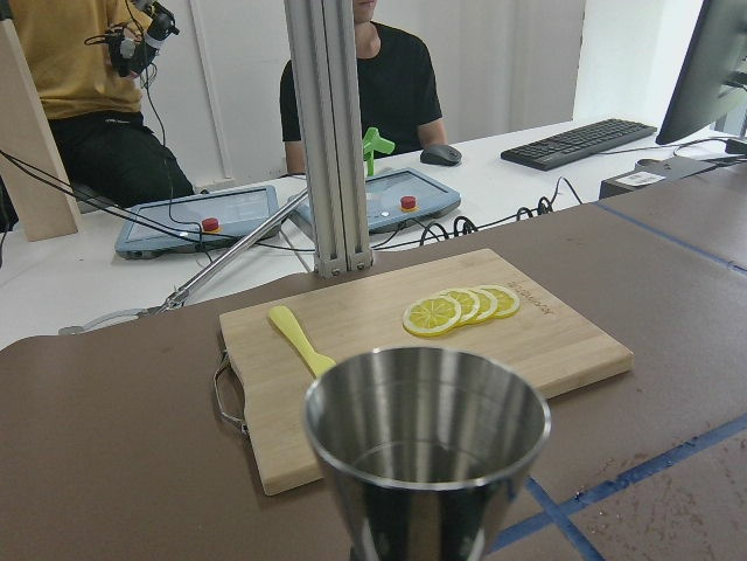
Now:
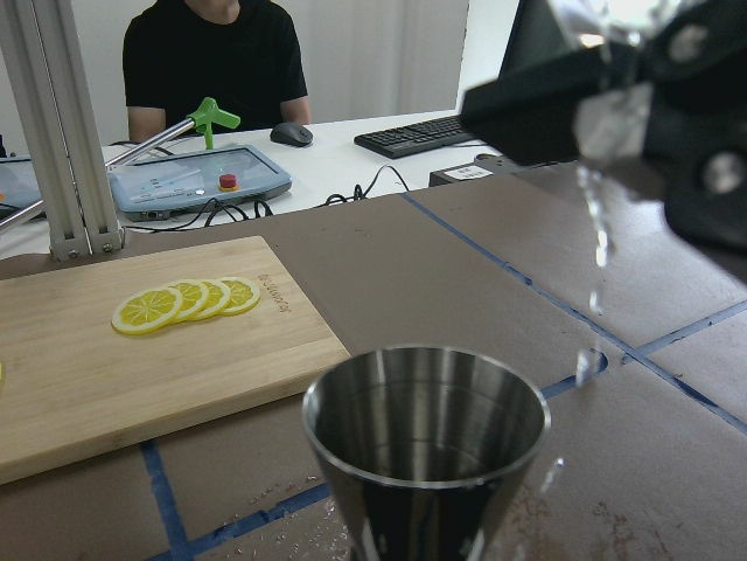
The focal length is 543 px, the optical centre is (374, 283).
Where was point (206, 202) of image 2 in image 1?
[394, 222]
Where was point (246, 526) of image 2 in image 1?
[600, 493]
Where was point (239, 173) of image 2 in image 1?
[414, 194]
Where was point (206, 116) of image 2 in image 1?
[370, 144]
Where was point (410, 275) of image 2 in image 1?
[640, 277]
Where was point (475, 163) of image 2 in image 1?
[641, 169]
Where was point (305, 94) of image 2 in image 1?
[440, 116]
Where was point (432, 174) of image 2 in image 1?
[604, 183]
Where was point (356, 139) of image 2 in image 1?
[503, 155]
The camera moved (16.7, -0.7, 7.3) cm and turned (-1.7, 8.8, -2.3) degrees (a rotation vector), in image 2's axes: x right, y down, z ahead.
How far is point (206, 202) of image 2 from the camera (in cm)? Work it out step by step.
Match in image 1: (394, 222)
Lens distortion: small
Without the rotation = (394, 222) rotated by (1.7, -8.8, 2.3) degrees = (313, 204)
Shift in x = 313 - 206 = 107 px
Pixels from centre = 313 - 374 = -61 px
Depth = (focal length · move right - pixels from centre · move ahead) / shift = (543 · 16.7 - (-61) · 7.3) / 107 = (9068.1 - (-445.3)) / 107 = 9513.4 / 107 = 88.9 cm
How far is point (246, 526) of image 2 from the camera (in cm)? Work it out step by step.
Match in image 1: (600, 493)
Lens distortion: small
Without the rotation = (600, 493) rotated by (1.7, -8.8, 2.3) degrees = (498, 472)
Shift in x = 498 - 246 = 252 px
Pixels from centre = 498 - 374 = 124 px
Depth = (focal length · move right - pixels from centre · move ahead) / shift = (543 · 16.7 - 124 · 7.3) / 252 = (9068.1 - 905.2) / 252 = 8162.9 / 252 = 32.4 cm
